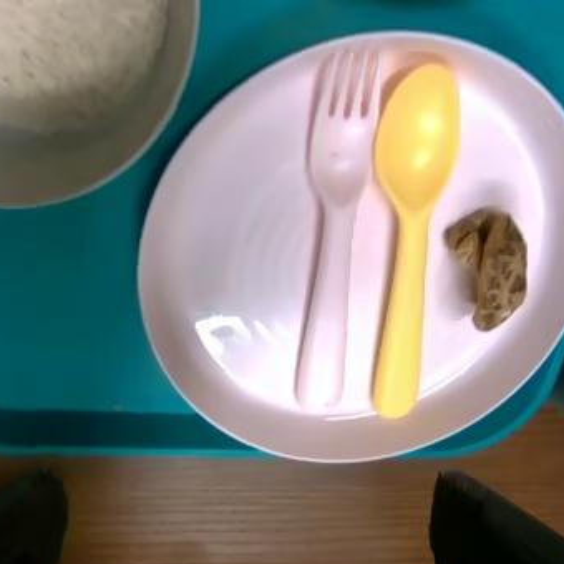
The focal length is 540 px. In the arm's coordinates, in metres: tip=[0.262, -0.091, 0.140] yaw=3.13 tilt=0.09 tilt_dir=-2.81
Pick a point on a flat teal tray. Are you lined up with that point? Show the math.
Flat teal tray: at (0, 332)
Spot straight below the gripper: (221, 241)
Error right in the image ≈ -0.099 m
Error up in the image ≈ -0.043 m
Image right, in the arm's axes = (cos(yaw), sin(yaw)) = (cos(3.13), sin(3.13)) = (-1.000, 0.012)
Image up, in the arm's axes = (-sin(yaw), cos(yaw)) = (-0.012, -1.000)
Move = error right × image right + error up × image up = -0.099 × (-1.000, 0.012) + (-0.043) × (-0.012, -1.000) = (0.100, 0.042) m
Target = tip + move = (0.262, -0.091) + (0.100, 0.042) = (0.362, -0.049) m
Distance to move = √(0.100² + 0.042²) = 0.108 m
Lined up (within 0.02 m)? 0.108 ≥ 0.02, so no
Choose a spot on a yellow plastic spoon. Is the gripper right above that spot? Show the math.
Yellow plastic spoon: at (413, 216)
Spot straight below the gripper: (221, 241)
Error right in the image ≈ 0.078 m
Error up in the image ≈ 0.012 m
Image right, in the arm's axes = (cos(yaw), sin(yaw)) = (cos(3.13), sin(3.13)) = (-1.000, 0.012)
Image up, in the arm's axes = (-sin(yaw), cos(yaw)) = (-0.012, -1.000)
Move = error right × image right + error up × image up = 0.078 × (-1.000, 0.012) + 0.012 × (-0.012, -1.000) = (-0.078, -0.011) m
Target = tip + move = (0.262, -0.091) + (-0.078, -0.011) = (0.184, -0.102) m
Distance to move = √((-0.078)² + (-0.011)²) = 0.079 m
Lined up (within 0.02 m)? 0.079 ≥ 0.02, so no
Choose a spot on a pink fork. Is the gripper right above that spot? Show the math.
Pink fork: at (332, 233)
Spot straight below the gripper: (221, 241)
Error right in the image ≈ 0.046 m
Error up in the image ≈ 0.003 m
Image right, in the arm's axes = (cos(yaw), sin(yaw)) = (cos(3.13), sin(3.13)) = (-1.000, 0.012)
Image up, in the arm's axes = (-sin(yaw), cos(yaw)) = (-0.012, -1.000)
Move = error right × image right + error up × image up = 0.046 × (-1.000, 0.012) + 0.003 × (-0.012, -1.000) = (-0.046, -0.002) m
Target = tip + move = (0.262, -0.091) + (-0.046, -0.002) = (0.216, -0.093) m
Distance to move = √((-0.046)² + (-0.002)²) = 0.046 m
Lined up (within 0.02 m)? 0.046 ≥ 0.02, so no
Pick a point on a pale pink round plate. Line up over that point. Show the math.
Pale pink round plate: at (249, 282)
Spot straight below the gripper: (221, 241)
Error right in the image ≈ 0.012 m
Error up in the image ≈ -0.020 m
Image right, in the arm's axes = (cos(yaw), sin(yaw)) = (cos(3.13), sin(3.13)) = (-1.000, 0.012)
Image up, in the arm's axes = (-sin(yaw), cos(yaw)) = (-0.012, -1.000)
Move = error right × image right + error up × image up = 0.012 × (-1.000, 0.012) + (-0.020) × (-0.012, -1.000) = (-0.012, 0.020) m
Target = tip + move = (0.262, -0.091) + (-0.012, 0.020) = (0.250, -0.071) m
Distance to move = √((-0.012)² + 0.020²) = 0.023 m
Already lined up (within 0.02 m)? 0.023 ≥ 0.02, so no
